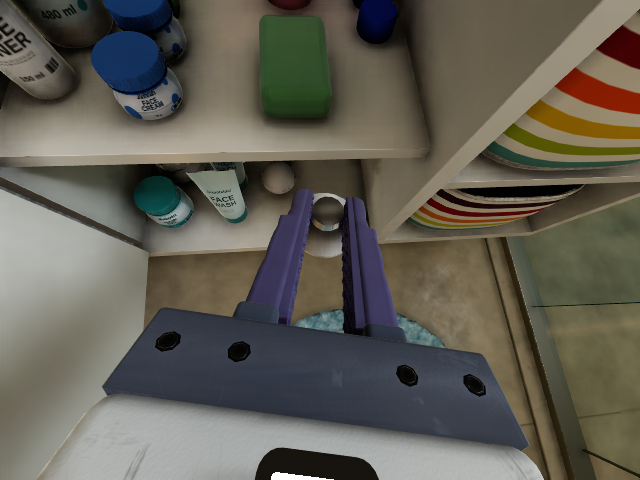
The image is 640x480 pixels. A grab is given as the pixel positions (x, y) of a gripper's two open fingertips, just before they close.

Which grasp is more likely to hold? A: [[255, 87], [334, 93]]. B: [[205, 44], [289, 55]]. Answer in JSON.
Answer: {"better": "A", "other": "finger_hits_object"}

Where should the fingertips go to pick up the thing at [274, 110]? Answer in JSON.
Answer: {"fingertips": [[252, 76], [336, 77]]}

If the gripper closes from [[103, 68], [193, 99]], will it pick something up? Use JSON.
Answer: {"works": true}

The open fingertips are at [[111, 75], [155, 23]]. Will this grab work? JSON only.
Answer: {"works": false, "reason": "finger_hits_object"}

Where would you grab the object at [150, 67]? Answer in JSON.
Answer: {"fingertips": [[104, 105], [185, 70]]}

